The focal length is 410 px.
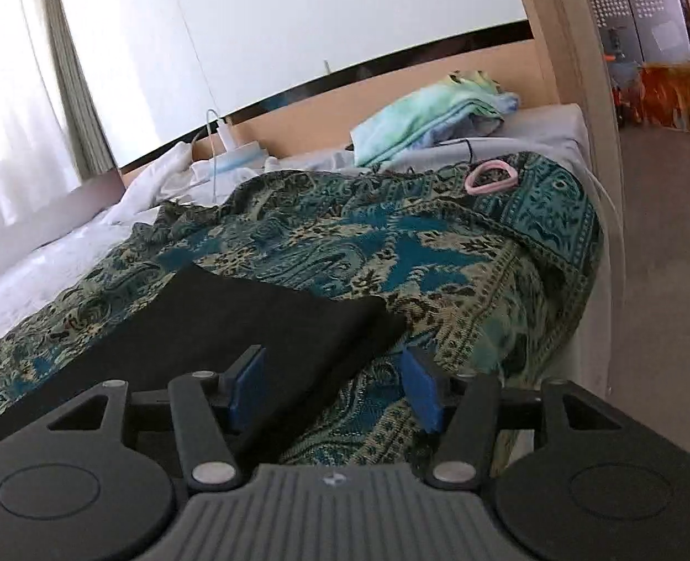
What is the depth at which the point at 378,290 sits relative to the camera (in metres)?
0.229

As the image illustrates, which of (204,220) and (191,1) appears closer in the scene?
(204,220)

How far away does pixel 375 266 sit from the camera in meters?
0.253

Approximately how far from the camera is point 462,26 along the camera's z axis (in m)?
0.546

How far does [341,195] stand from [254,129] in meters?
0.602

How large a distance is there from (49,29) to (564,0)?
197.5cm

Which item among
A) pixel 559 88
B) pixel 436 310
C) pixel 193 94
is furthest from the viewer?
pixel 193 94

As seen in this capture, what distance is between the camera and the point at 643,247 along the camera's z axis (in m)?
1.038

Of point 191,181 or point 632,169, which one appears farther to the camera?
point 632,169

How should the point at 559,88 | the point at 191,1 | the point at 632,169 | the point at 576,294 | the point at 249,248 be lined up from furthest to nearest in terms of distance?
the point at 632,169, the point at 191,1, the point at 559,88, the point at 249,248, the point at 576,294

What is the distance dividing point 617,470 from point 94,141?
73.28 inches

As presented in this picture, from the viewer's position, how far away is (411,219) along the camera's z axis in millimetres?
299

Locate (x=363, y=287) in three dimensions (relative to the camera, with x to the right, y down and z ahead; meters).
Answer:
(0.011, 0.004, 0.239)

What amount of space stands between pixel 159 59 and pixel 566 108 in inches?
41.24

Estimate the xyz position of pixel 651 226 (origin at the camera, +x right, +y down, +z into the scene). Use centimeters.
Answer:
(103.8, -16.2, 110.7)

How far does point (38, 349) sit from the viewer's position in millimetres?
353

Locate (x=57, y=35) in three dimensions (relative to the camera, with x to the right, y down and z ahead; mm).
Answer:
(-1252, -1043, 1223)

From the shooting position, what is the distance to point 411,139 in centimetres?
46.4

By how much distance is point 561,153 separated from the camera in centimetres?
33.1

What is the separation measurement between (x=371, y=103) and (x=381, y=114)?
0.227m

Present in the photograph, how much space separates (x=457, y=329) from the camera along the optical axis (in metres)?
0.181

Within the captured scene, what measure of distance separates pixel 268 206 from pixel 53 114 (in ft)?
5.185

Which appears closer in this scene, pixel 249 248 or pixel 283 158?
pixel 249 248
